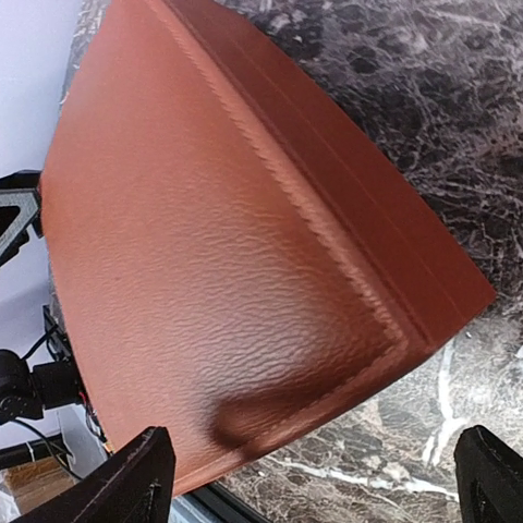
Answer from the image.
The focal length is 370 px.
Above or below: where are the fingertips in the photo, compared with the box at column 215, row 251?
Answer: below
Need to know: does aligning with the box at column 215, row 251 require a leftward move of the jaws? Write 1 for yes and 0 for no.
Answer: 1
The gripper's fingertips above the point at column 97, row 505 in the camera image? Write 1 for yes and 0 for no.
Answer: 1
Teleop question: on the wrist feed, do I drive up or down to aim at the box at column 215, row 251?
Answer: up
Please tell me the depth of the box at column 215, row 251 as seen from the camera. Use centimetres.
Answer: 9.5 cm
